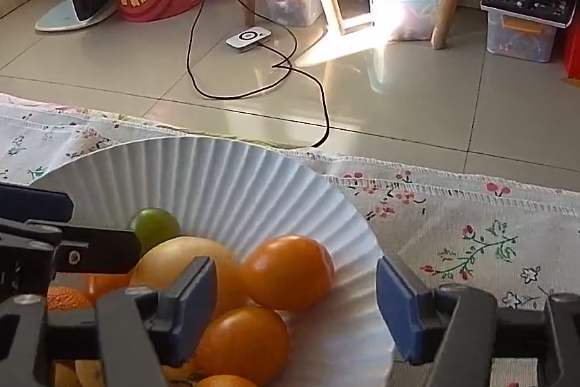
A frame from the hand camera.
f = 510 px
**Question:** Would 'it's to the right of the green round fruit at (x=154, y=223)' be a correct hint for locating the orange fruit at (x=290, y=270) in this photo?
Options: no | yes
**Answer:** yes

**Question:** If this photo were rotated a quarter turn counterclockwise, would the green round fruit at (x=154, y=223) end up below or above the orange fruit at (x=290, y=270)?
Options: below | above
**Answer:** below

